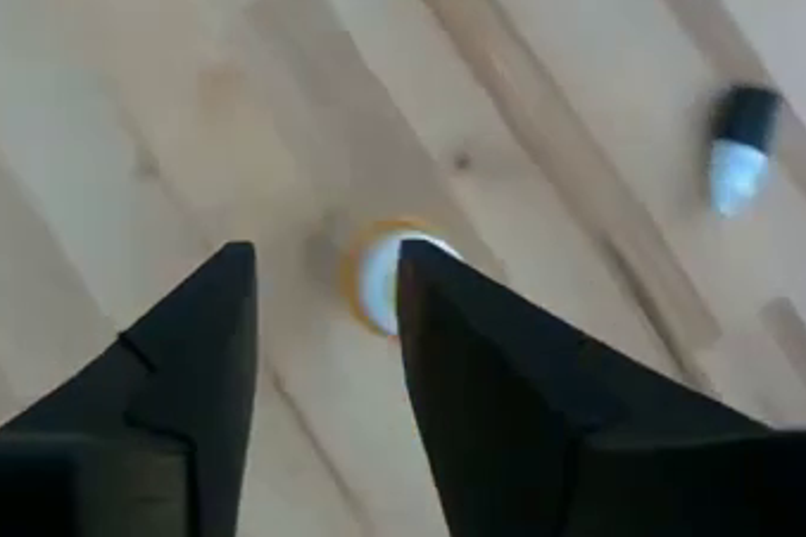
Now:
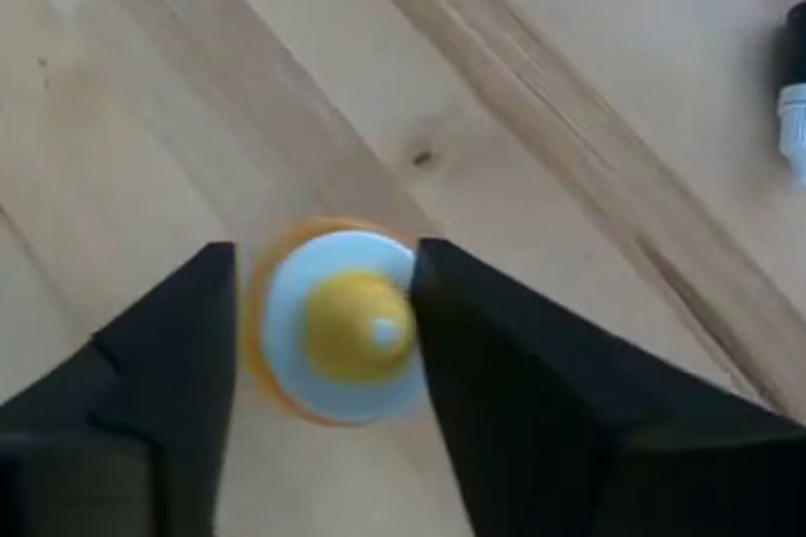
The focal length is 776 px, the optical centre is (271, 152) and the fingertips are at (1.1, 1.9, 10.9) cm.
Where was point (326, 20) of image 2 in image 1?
[405, 53]
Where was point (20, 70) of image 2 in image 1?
[177, 68]
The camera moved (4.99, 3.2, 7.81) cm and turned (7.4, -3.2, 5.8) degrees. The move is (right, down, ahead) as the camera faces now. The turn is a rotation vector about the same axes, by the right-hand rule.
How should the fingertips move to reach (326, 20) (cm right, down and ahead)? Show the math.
Match in image 1: (405, 53)
Lens distortion: small
With the camera's turn undone = (405, 53) rotated by (-7.4, 3.2, -5.8) degrees = (443, 138)
Parallax in y = 138 − 20 = 118 px
Pixels from centre = 138 − 152 = -14 px
Depth = (focal length × move down − pixels from centre × move ahead) ÷ parallax = (776 × 3.2 − (-14) × 7.81) ÷ 118 = (2483.2 − (-109.34)) ÷ 118 = 2592.54 ÷ 118 = 22.0 cm
Right of the camera = (x − centre x) × depth ÷ focal length = (326 − 271) × 22.0 ÷ 776 = 1.6 cm
Down from the camera = (y − centre y) × depth ÷ focal length = (20 − 152) × 22.0 ÷ 776 = -3.7 cm
Offset = (right, down, depth) − fingertips = (1.6, -3.7, 22.0) − (1.1, 1.9, 10.9) = (0.5, -5.6, 11.1) cm
Between the fingers? no
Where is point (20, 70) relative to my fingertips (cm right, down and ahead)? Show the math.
Match in image 1: (177, 68)
Lens distortion: small
With the camera's turn undone = (177, 68) rotated by (-7.4, 3.2, -5.8) degrees = (218, 176)
Parallax in x = 218 − 20 = 198 px
Pixels from centre = 218 − 271 = -53 px
Depth = (focal length × move right − pixels from centre × move ahead) ÷ parallax = (776 × 4.99 − (-53) × 7.81) ÷ 198 = (3872.24 − (-413.93)) ÷ 198 = 4286.17 ÷ 198 = 21.6 cm
Right of the camera = (x − centre x) × depth ÷ focal length = (20 − 271) × 21.6 ÷ 776 = -7.0 cm
Down from the camera = (y − centre y) × depth ÷ focal length = (70 − 152) × 21.6 ÷ 776 = -2.3 cm
Offset = (right, down, depth) − fingertips = (-7.0, -2.3, 21.6) − (1.1, 1.9, 10.9) = (-8.1, -4.2, 10.7) cm
Between the fingers? no
